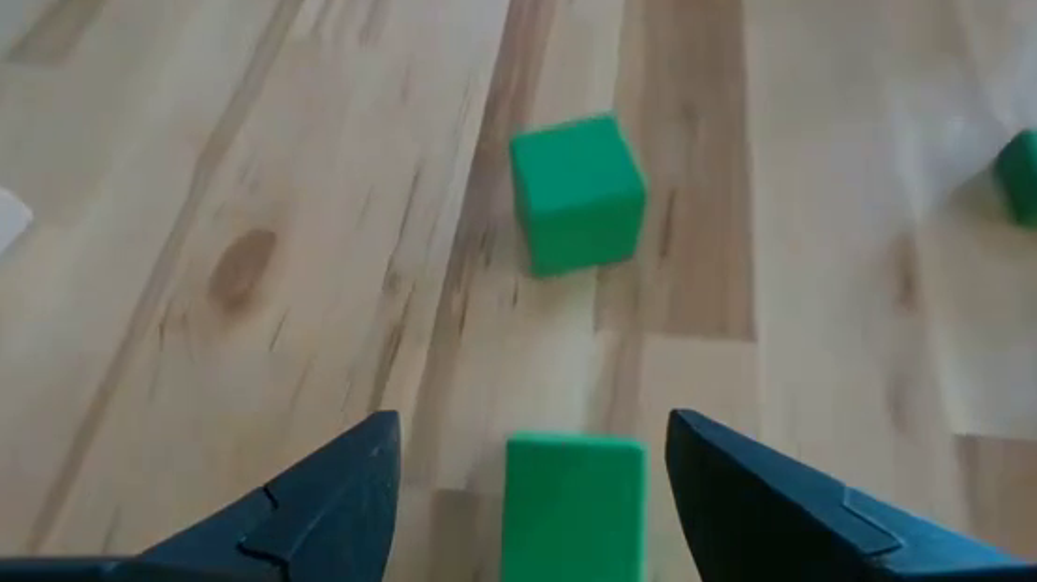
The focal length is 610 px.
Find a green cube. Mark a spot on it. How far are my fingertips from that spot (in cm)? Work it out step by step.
Where the fingertips would meet: pixel (543, 434), depth ≈ 10.9 cm
Green cube: pixel (579, 191), depth ≈ 15.5 cm
Ahead = object depth − fingertip depth = 15.5 − 10.9 = 4.6 cm
Right of the fingertips ≈ 1.4 cm
Down from the fingertips ≈ -5.4 cm
Distance = √(ahead² + right² + down²) = √(4.6² + 1.4² + (-5.4)²) = 7.2 cm
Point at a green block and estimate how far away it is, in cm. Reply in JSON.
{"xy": [571, 541], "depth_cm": 12.7}
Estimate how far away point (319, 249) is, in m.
0.192
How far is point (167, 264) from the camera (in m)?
0.195
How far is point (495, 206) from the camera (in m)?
0.193
